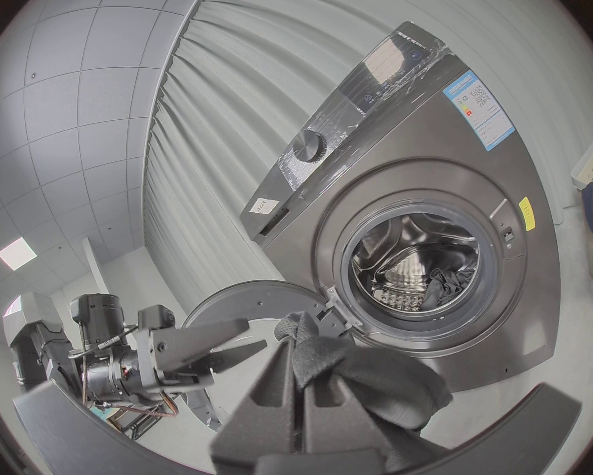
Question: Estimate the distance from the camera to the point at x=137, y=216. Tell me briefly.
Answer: It's roughly 260.6 centimetres from the lens.

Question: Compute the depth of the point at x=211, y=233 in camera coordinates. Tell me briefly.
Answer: It's 150.0 centimetres away.

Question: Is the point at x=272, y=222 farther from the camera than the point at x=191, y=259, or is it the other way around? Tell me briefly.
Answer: My answer is the point at x=191, y=259.

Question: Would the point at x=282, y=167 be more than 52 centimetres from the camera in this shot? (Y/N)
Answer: N

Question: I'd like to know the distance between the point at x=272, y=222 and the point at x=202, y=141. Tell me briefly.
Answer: The distance is about 124.2 centimetres.

